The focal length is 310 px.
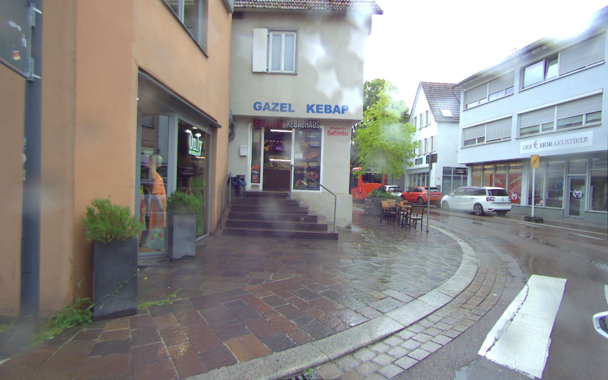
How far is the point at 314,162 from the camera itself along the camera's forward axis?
34.1 feet

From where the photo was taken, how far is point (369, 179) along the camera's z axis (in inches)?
1043

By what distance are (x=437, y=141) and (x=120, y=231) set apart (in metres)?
28.9

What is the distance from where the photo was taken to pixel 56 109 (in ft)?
10.4

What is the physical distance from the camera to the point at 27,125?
300 centimetres

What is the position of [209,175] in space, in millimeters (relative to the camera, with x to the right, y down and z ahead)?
(-2511, -419, 8047)

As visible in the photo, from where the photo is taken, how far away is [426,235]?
9435mm

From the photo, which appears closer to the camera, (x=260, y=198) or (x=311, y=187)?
(x=260, y=198)

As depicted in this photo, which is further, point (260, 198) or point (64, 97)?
point (260, 198)

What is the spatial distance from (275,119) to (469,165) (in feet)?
63.8

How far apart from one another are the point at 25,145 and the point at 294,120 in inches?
312

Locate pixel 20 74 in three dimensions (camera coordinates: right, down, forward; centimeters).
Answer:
(-260, -103, 283)

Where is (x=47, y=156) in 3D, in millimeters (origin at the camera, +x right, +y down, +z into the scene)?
(-2645, -354, 3186)

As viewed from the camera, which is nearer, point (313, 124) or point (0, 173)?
point (0, 173)

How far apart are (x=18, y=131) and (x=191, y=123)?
3802 mm

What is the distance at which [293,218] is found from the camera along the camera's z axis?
859 centimetres

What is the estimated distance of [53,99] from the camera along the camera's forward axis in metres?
3.15

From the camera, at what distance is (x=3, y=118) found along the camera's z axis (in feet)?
10.4

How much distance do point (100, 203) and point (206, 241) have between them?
4835 millimetres

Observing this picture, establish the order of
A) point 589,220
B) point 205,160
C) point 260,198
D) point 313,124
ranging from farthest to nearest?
point 589,220 > point 313,124 > point 260,198 > point 205,160

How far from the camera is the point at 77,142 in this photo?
330cm

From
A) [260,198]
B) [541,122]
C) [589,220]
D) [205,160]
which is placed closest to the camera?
[205,160]

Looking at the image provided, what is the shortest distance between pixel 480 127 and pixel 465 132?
1543 mm
